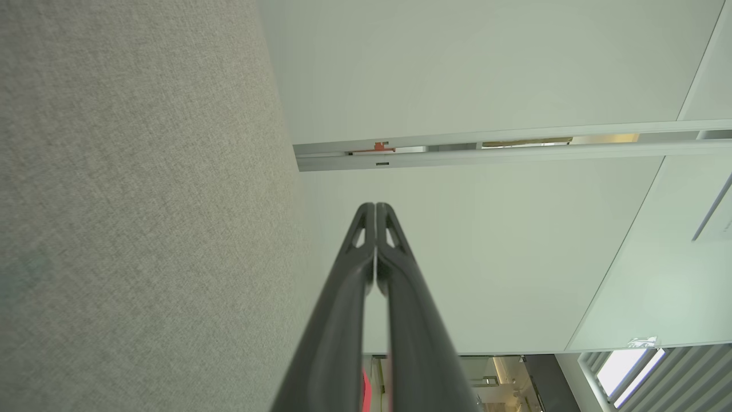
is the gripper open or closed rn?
Closed or very nearly so, with the fingertips together.
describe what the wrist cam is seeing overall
The left side is filled by a plain grey-beige textured surface, with large pale flat panels across the right and a narrow slot between them. The gripper's dark fingers come up from the bottom centre. At the lower right there's a glimpse of a room beyond, with something red and a bright ceiling light.
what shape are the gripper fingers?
They're long and slim, tapering to narrow rounded tips.
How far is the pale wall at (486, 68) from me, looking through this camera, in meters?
Approximately 0.629m
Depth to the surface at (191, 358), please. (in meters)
Approximately 0.190m
